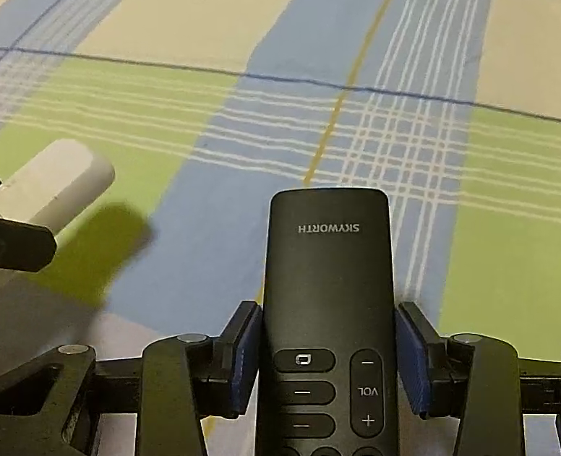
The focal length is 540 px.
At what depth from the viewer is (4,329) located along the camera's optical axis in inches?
9.25

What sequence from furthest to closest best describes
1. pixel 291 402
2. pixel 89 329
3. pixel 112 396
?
pixel 89 329, pixel 291 402, pixel 112 396

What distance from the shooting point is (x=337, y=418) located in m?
0.128

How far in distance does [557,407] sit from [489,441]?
3.0cm

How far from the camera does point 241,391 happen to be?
104mm

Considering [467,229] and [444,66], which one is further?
[444,66]

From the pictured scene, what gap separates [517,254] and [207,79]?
212 mm

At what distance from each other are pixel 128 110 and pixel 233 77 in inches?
2.71

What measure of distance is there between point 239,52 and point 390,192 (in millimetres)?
152

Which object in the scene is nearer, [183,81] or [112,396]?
[112,396]

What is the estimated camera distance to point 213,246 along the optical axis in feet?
0.829

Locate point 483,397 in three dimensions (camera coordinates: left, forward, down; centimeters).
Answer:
(-3.0, 7.6, 2.7)

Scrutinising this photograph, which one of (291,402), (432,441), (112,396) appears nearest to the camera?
(112,396)

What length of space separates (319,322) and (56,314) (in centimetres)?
15.2

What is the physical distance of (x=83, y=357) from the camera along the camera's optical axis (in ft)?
0.282

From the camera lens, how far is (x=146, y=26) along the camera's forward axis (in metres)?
0.378

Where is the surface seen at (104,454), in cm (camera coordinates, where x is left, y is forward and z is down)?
(7.1, 19.4, 9.0)

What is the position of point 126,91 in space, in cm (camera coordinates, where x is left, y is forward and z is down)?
(10.1, 33.3, -8.6)

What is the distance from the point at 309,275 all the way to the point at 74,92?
26.3 centimetres

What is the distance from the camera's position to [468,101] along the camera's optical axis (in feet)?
0.953

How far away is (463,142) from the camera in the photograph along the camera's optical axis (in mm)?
273

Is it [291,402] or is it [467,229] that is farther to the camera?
[467,229]

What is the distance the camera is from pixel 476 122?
280 mm
